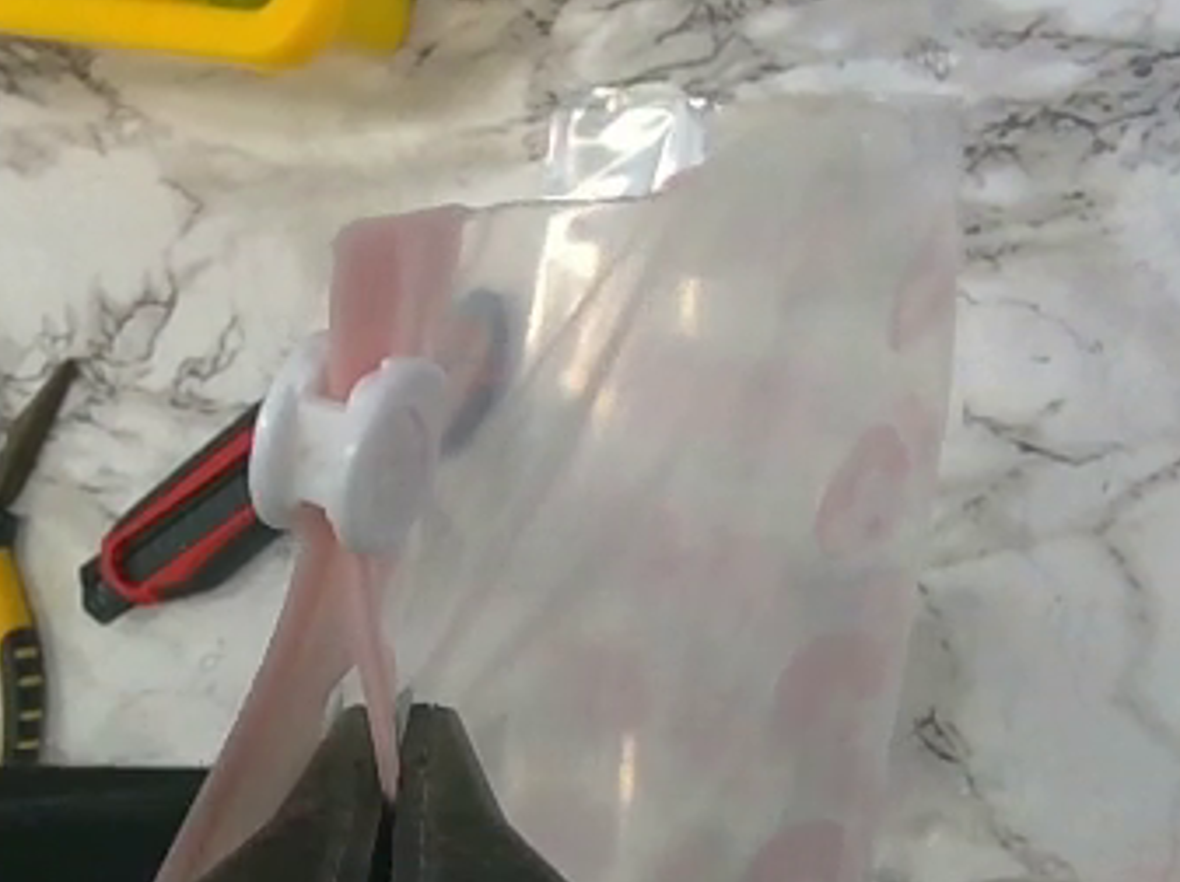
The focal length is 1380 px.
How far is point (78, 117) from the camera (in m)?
0.42
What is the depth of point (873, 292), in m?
0.31
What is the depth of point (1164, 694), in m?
0.29
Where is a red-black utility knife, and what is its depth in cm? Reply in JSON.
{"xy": [190, 519], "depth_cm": 39.5}
